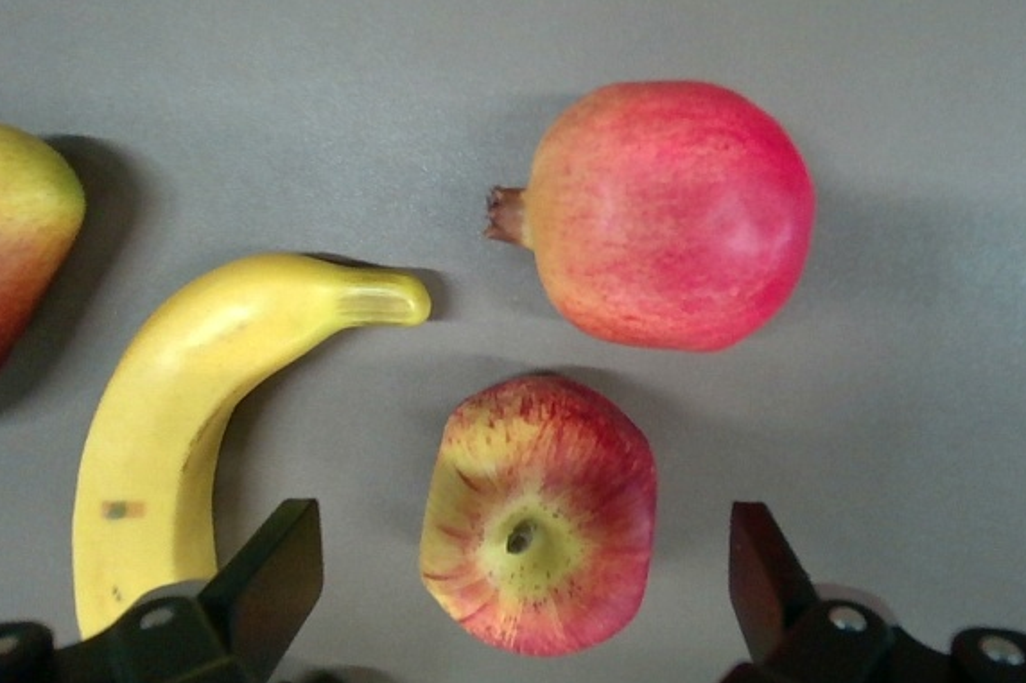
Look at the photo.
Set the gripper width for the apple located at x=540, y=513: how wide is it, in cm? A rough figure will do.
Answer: 6
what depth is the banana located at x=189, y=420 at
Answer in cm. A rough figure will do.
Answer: 21
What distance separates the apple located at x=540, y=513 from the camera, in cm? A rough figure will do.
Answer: 18
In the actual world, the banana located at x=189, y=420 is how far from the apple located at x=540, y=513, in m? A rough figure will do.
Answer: 0.11
